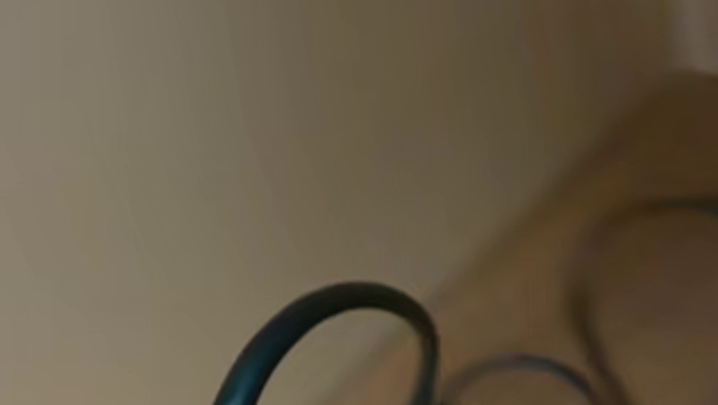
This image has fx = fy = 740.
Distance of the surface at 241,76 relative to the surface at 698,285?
I get 354mm.
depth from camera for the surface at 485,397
Approximately 575mm.
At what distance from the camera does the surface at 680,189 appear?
625mm, roughly.
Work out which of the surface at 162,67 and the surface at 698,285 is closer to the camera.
The closer one is the surface at 162,67.
